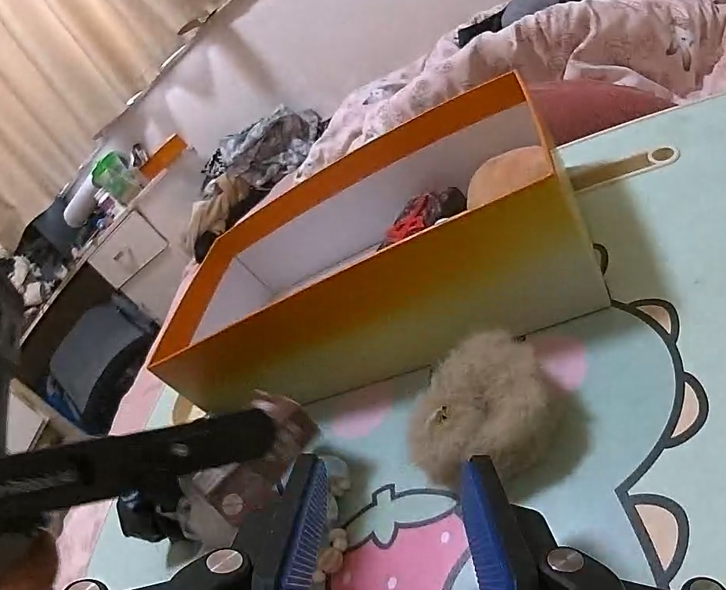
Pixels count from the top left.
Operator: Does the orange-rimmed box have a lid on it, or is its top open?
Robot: Its top is open
Operator: what is distance of the surface at x=116, y=365 to the camera
[cm] Tell me briefly.
Robot: That's 167.4 cm.
Operator: I'd like to know how much farther the surface at x=278, y=87 is than the beige fluffy scrunchie at x=491, y=411 from where the camera is. [cm] Tell me briefly.
Robot: by 132.1 cm
Operator: Which is the far one, the surface at x=570, y=52 or the surface at x=565, y=268? Tell me briefly.
Robot: The surface at x=570, y=52 is more distant.
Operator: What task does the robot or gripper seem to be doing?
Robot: Probably putting small items into a box
Operator: Which one is deeper in the image, the surface at x=671, y=325 or the surface at x=99, y=441? Tell me briefly.
Robot: That's the surface at x=671, y=325.
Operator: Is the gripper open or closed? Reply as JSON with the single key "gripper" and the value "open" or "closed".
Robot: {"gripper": "open"}
